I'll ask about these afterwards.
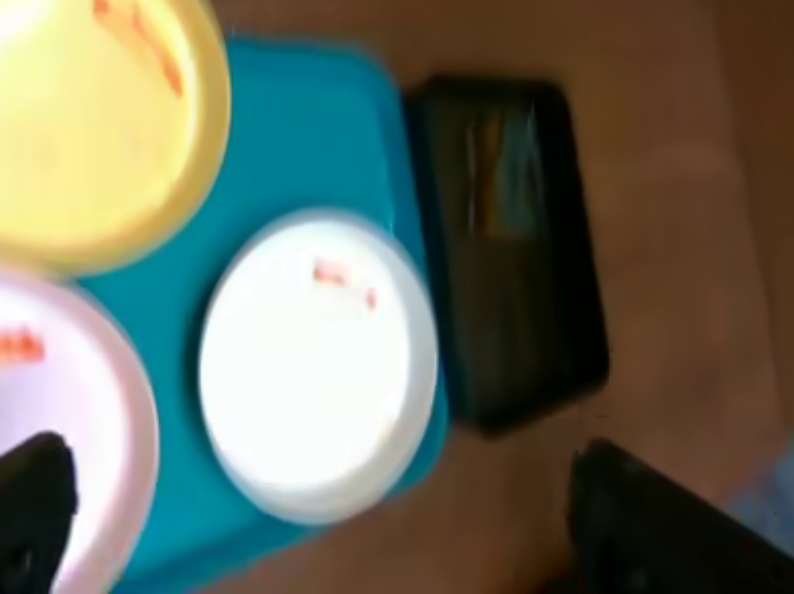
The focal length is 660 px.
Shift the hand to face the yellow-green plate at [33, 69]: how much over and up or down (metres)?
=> 0.145 m to the left / 0.001 m up
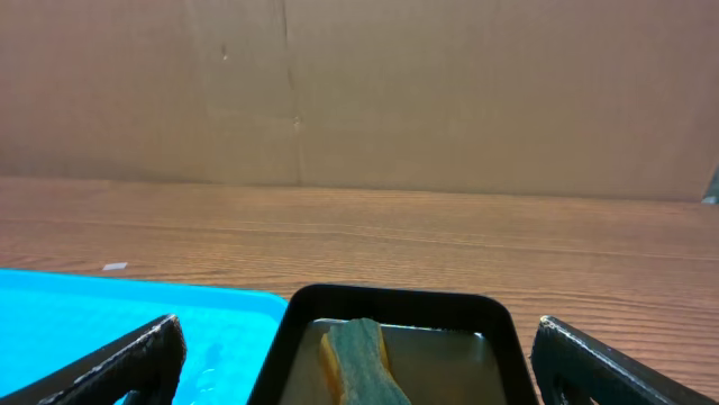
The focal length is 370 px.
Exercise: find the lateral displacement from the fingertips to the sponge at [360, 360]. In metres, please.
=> 0.002 m to the right
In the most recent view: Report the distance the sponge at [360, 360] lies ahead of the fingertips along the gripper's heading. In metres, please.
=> 0.126 m
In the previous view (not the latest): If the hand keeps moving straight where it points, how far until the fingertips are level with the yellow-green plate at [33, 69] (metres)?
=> 0.260 m
